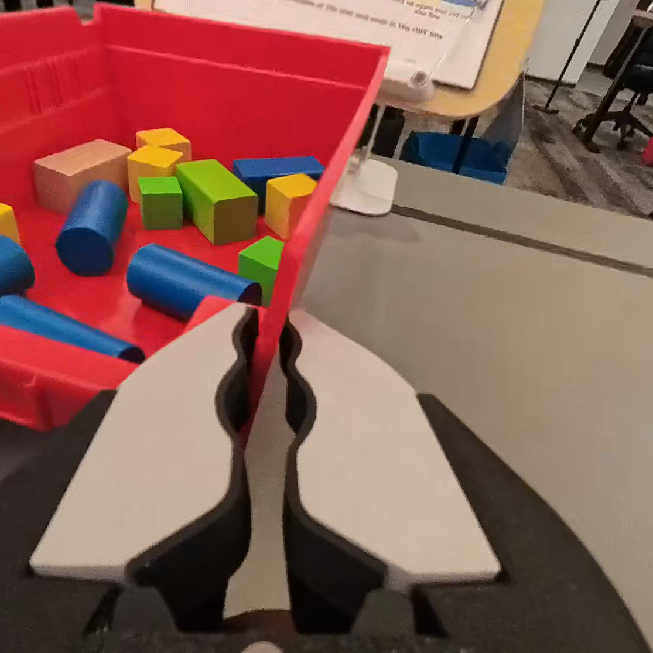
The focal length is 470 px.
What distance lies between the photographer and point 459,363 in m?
0.340

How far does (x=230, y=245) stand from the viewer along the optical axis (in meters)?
0.288

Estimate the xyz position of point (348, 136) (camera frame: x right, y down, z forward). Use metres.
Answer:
(0.005, -0.067, 0.174)

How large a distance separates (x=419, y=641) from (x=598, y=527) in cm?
24.9

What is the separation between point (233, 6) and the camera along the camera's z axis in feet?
1.344

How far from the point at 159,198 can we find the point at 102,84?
125mm

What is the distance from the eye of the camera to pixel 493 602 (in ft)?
0.202

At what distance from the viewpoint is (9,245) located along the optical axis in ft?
0.665

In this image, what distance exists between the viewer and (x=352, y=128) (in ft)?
0.598

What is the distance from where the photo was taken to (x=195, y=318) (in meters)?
0.160

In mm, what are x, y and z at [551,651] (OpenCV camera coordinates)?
(25, 38, 57)

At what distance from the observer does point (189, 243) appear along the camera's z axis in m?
0.280

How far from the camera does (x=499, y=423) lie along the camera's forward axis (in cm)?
30.1

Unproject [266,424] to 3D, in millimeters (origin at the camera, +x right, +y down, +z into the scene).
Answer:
(-36, 55, 255)
